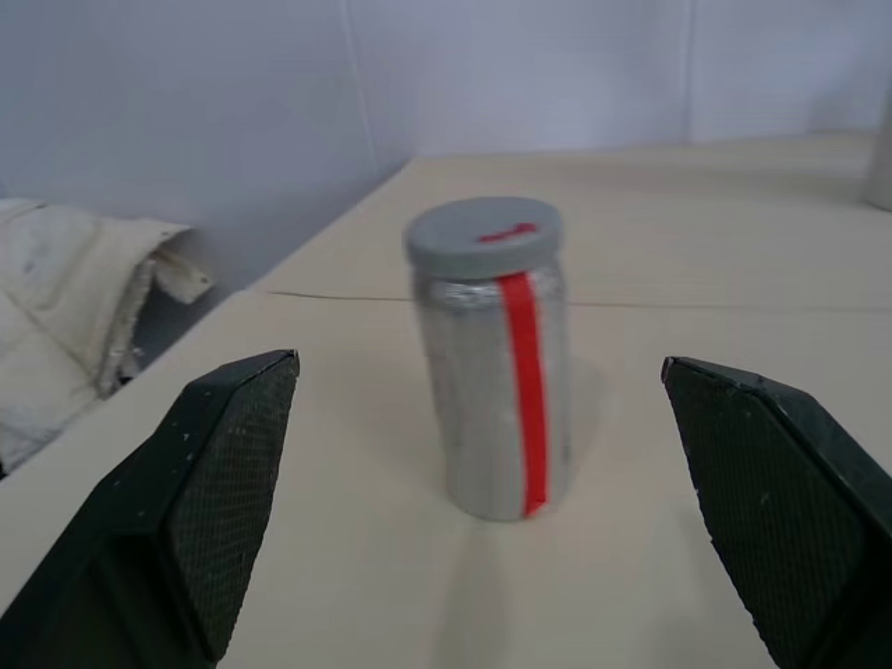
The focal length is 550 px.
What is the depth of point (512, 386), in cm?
16.0
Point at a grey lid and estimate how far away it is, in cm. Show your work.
Location: (481, 237)
Endpoints: (406, 245), (560, 230)
Apparent size = sqrt((560 - 406)^2 + (245 - 230)^2) = 155 px
Real size: about 4.2 cm
Depth = focal length * real size / apparent size = 550 * 4.2 / 155 = 14.9 cm
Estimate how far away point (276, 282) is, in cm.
38.6
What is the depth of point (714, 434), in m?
0.084
